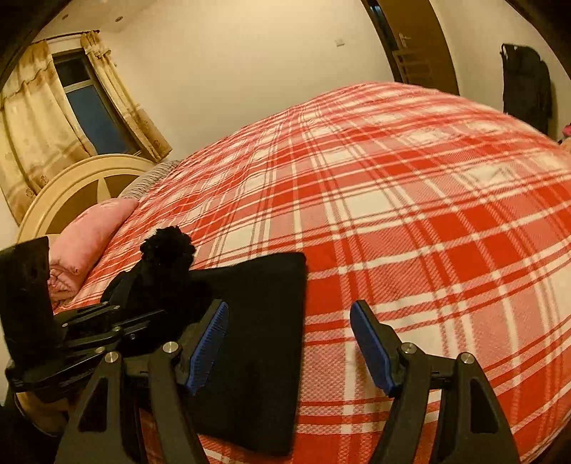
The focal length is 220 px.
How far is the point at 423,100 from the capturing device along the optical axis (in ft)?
1.497

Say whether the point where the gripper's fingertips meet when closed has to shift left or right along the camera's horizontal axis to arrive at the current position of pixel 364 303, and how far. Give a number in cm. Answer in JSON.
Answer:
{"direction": "right", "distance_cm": 3.8}

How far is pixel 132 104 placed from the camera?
4.215ft

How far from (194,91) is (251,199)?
2164 mm

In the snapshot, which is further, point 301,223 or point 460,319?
point 301,223

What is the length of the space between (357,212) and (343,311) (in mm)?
114

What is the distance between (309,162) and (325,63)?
202.9 cm

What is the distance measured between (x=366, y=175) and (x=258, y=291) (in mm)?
205

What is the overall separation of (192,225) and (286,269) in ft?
0.958

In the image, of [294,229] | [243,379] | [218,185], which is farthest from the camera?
[218,185]

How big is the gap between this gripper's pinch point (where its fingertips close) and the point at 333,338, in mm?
48

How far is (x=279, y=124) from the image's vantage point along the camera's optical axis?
813mm

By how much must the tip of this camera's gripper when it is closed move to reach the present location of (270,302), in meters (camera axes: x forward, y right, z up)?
(0.053, -0.015, -0.012)

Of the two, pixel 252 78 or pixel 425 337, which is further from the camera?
pixel 252 78

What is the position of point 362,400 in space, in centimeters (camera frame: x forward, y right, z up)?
(10.7, 4.7, -9.8)

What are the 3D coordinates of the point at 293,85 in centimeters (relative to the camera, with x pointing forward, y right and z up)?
(171.8, 6.1, 155.3)

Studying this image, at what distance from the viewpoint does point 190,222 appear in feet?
1.417

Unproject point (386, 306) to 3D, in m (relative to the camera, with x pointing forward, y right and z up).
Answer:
(0.145, 0.072, -0.044)

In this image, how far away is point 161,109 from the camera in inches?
67.97

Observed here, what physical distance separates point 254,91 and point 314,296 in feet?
7.309

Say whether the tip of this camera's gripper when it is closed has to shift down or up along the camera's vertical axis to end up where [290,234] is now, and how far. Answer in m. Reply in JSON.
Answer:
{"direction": "up", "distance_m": 0.049}

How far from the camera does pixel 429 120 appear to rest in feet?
1.099

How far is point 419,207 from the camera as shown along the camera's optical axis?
0.191 meters

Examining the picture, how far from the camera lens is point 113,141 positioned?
127.6 centimetres

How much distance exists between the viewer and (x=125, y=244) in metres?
0.587

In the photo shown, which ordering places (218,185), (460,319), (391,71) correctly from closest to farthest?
(460,319) < (218,185) < (391,71)

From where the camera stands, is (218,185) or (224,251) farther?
(218,185)
